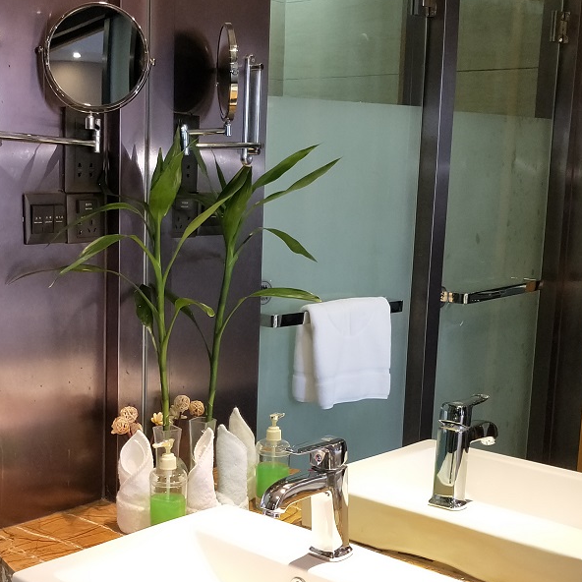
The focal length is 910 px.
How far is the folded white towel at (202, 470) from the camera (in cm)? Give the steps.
Edges: (204, 429), (209, 509)
Physical span ≈ 14.4 cm
Apparent span = √((209 - 204)² + (509 - 429)²) = 80 px
Distance = focal length · physical span / apparent span = 910 · 14.4 / 80 = 163.8 cm
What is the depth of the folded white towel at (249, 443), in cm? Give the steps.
Edges: (231, 413), (256, 496)
Physical span ≈ 16.9 cm
Apparent span = √((256 - 231)² + (496 - 413)²) = 87 px
Distance = focal length · physical span / apparent span = 910 · 16.9 / 87 = 176.8 cm
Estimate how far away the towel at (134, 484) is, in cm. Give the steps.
Edges: (134, 422), (128, 534)
Physical span ≈ 20.0 cm
Apparent span = √((134 - 128)² + (534 - 422)²) = 112 px
Distance = focal length · physical span / apparent span = 910 · 20.0 / 112 = 162.5 cm
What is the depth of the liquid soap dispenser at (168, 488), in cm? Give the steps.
Edges: (168, 440), (167, 521)
Physical span ≈ 13.6 cm
Apparent span = √((168 - 167)² + (521 - 440)²) = 81 px
Distance = focal length · physical span / apparent span = 910 · 13.6 / 81 = 152.8 cm
